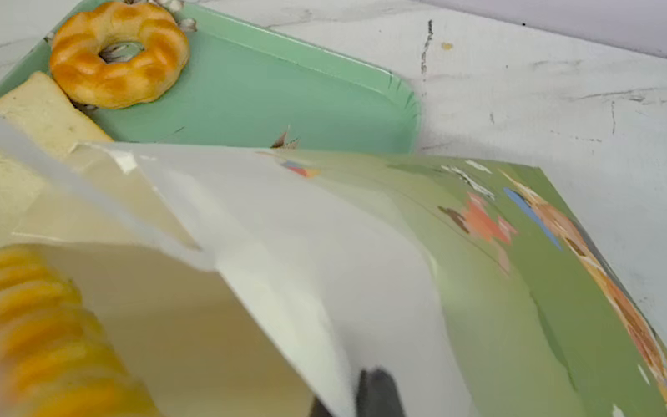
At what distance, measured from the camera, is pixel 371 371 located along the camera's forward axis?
98mm

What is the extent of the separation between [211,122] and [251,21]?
0.386ft

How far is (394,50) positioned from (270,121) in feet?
0.45

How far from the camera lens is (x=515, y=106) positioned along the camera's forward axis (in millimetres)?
478

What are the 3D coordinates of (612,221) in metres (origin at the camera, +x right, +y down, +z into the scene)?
(0.212, 0.006, 0.431)

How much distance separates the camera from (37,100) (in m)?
0.41

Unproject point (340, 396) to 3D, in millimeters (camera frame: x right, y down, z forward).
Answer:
(1, 25, 92)

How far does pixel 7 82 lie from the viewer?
424 millimetres

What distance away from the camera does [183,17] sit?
18.97 inches

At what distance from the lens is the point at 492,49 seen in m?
0.51

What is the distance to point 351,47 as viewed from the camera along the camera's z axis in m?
0.50

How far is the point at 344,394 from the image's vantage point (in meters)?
0.09

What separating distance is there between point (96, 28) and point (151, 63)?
2.47 inches

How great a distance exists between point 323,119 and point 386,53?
0.10 meters

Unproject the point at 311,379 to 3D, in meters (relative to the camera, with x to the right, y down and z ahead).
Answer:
(-0.003, 0.024, 0.095)

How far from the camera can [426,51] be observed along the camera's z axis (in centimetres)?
50.2
